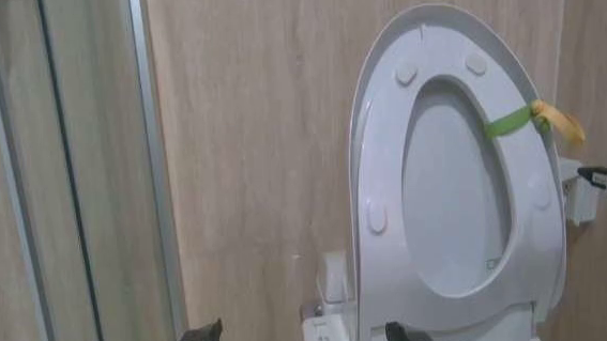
Q: The toilet lid — depth?
A: around 0.685 metres
Q: For my lab report, what is the width of the toilet lid?
A: around 0.371 metres
